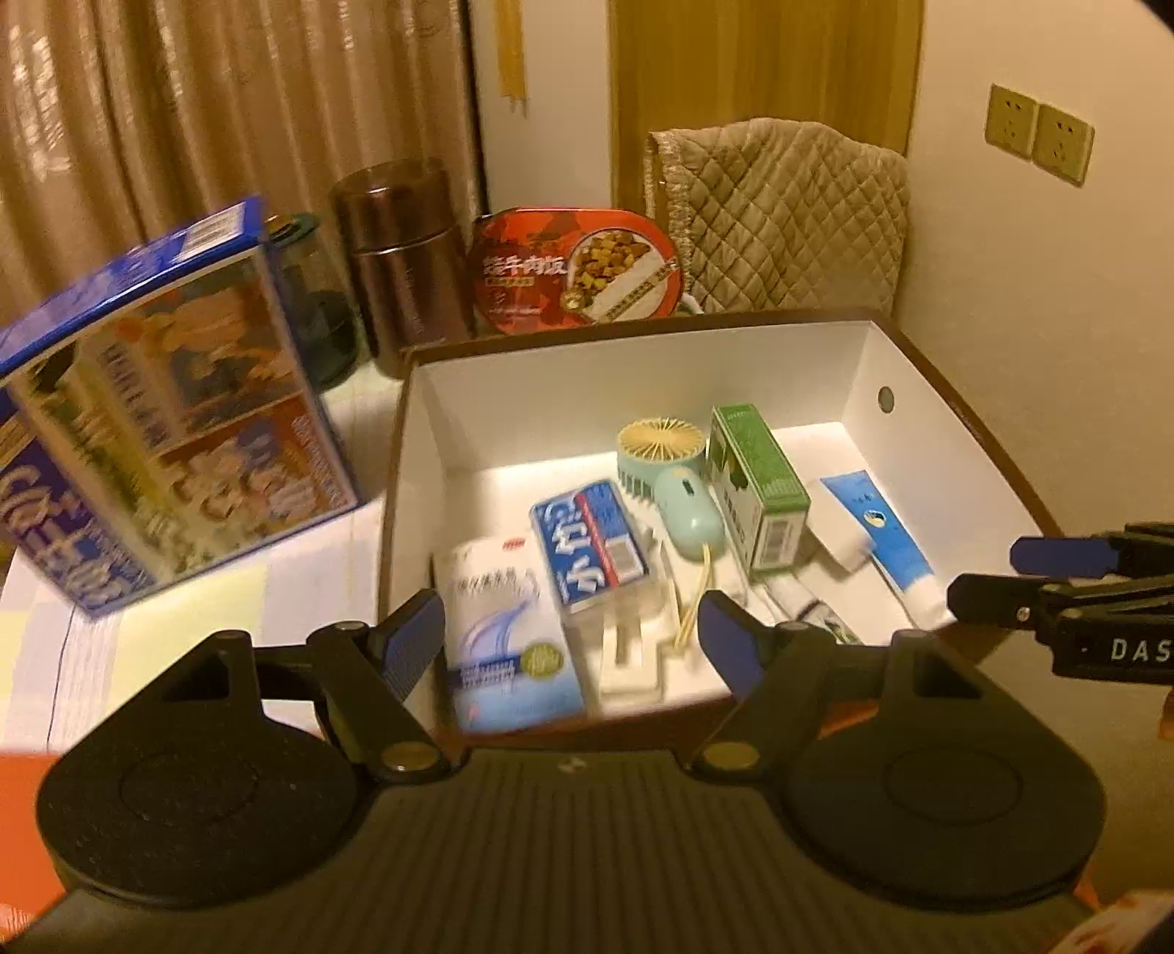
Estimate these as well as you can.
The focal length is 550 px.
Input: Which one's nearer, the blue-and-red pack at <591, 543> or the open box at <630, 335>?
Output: blue-and-red pack
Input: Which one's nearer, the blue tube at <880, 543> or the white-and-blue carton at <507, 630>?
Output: white-and-blue carton
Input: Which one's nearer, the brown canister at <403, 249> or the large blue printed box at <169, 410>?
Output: large blue printed box
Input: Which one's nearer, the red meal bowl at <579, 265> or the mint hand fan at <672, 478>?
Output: mint hand fan
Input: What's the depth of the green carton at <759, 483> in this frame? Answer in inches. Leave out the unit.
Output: 11.9
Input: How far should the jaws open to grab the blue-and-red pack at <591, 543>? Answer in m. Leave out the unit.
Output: 0.049
